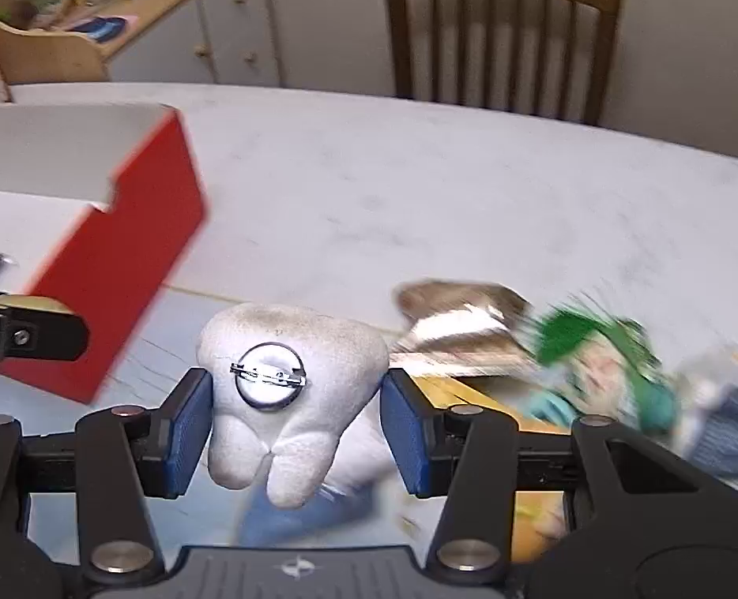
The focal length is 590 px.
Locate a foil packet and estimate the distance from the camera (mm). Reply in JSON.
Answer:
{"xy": [465, 320], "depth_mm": 354}

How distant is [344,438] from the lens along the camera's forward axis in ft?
1.072

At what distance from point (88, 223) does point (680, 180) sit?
51.0 cm

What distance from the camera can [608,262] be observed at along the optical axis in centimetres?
44.1

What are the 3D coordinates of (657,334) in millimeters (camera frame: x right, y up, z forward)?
(209, -29, 391)

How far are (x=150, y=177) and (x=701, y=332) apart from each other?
420 mm

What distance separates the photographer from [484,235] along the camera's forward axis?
18.36 inches

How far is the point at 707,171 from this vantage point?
514 millimetres

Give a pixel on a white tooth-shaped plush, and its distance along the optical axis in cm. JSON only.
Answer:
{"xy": [291, 387], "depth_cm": 13.0}

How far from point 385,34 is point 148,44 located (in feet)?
1.923

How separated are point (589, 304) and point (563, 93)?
811 mm

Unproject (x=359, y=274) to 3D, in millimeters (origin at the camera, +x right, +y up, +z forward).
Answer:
(-7, 19, 445)

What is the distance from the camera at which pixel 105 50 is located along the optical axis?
71.1 centimetres

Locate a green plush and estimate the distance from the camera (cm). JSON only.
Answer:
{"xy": [603, 359], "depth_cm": 33.4}

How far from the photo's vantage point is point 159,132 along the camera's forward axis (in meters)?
0.398

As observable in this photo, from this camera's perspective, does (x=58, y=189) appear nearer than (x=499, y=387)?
No

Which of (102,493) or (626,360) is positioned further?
(626,360)

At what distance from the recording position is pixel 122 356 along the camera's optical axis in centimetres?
39.6

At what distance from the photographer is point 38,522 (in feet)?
0.999

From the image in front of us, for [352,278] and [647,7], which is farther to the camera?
[647,7]
